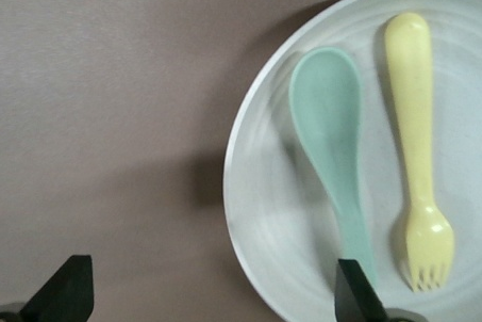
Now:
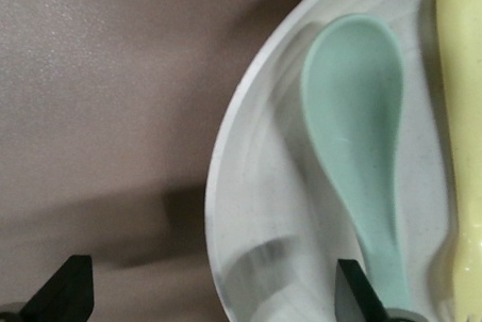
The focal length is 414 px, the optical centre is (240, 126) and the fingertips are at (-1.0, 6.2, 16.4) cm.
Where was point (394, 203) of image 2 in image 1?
[359, 180]
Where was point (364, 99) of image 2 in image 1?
[335, 105]
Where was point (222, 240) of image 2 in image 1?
[236, 208]
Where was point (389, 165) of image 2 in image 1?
[354, 152]
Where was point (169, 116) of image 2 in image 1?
[197, 116]
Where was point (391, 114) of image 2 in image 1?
[354, 117]
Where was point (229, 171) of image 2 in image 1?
[239, 156]
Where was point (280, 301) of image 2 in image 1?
[275, 253]
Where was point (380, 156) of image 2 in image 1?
[347, 145]
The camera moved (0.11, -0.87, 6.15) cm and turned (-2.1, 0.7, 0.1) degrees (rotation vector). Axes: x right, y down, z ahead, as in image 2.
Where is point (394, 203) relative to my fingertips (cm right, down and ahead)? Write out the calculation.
Same point in image 1: (359, 180)
Lens distortion: small
Without the rotation = (359, 180) rotated by (2.1, -0.7, -0.1) degrees = (353, 164)
Parallax in x = 353 - 394 = -41 px
Pixels from centre = 353 - 240 = 113 px
Depth = (focal length * move right - pixels from centre * move ahead) / parallax = (414 * 0.11 - 113 * 6.15) / (-41) = (45.54 - 694.95) / (-41) = -649.41 / (-41) = 15.8 cm
Right of the camera = (x - centre x) * depth / focal length = (394 - 240) * 15.8 / 414 = 5.9 cm
Down from the camera = (y - centre y) * depth / focal length = (203 - 126) * 15.8 / 414 = 2.9 cm
Offset = (right, down, depth) - fingertips = (5.9, 2.9, 15.8) - (-1.0, 6.2, 16.4) = (6.9, -3.3, -0.6) cm
Would closing now pinch that exact spot? no
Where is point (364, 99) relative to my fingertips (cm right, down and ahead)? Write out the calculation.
Same point in image 1: (335, 105)
Lens distortion: small
Without the rotation = (335, 105) rotated by (2.1, -0.7, -0.1) degrees = (330, 90)
Parallax in x = 330 - 364 = -34 px
Pixels from centre = 330 - 240 = 90 px
Depth = (focal length * move right - pixels from centre * move ahead) / parallax = (414 * 0.11 - 90 * 6.15) / (-34) = (45.54 - 553.5) / (-34) = -507.96 / (-34) = 14.9 cm
Right of the camera = (x - centre x) * depth / focal length = (364 - 240) * 14.9 / 414 = 4.5 cm
Down from the camera = (y - centre y) * depth / focal length = (99 - 126) * 14.9 / 414 = -1.0 cm
Offset = (right, down, depth) - fingertips = (4.5, -1.0, 14.9) - (-1.0, 6.2, 16.4) = (5.5, -7.2, -1.5) cm
Would closing now pinch that exact spot? no
